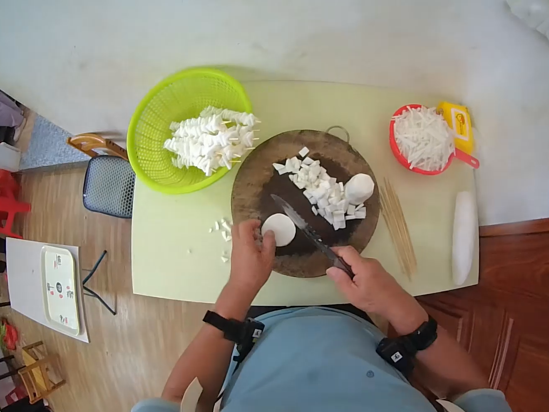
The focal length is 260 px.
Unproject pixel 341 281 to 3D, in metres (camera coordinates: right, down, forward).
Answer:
(0.097, 0.112, 0.359)

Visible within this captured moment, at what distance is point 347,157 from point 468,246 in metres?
0.39

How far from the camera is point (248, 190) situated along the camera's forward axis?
1.870 feet

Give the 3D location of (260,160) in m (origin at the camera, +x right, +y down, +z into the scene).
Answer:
(-0.032, -0.104, 0.577)

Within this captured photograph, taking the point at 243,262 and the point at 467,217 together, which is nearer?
the point at 243,262

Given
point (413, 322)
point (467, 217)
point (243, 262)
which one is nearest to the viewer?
point (413, 322)

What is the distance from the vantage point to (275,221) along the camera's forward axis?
1.531 feet

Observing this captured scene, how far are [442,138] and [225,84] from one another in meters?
0.53

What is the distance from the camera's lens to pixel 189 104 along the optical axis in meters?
0.62

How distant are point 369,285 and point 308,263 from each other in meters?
0.23

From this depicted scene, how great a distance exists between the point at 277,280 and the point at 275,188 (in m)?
0.24

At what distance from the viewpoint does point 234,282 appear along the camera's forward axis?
0.41 metres

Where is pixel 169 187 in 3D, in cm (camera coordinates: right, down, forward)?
(-23.2, -4.0, 53.2)

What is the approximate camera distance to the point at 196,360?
325mm

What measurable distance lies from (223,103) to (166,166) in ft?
0.70

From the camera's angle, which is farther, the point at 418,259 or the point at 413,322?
the point at 418,259

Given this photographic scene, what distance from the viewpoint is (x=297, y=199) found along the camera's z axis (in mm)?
560

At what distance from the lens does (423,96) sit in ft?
1.95

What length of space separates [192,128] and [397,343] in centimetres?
55.8

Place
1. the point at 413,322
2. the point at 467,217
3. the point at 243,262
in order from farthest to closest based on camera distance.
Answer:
1. the point at 467,217
2. the point at 243,262
3. the point at 413,322

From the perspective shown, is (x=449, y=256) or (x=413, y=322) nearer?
(x=413, y=322)

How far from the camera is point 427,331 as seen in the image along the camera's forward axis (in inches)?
11.48

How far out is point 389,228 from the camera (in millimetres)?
586
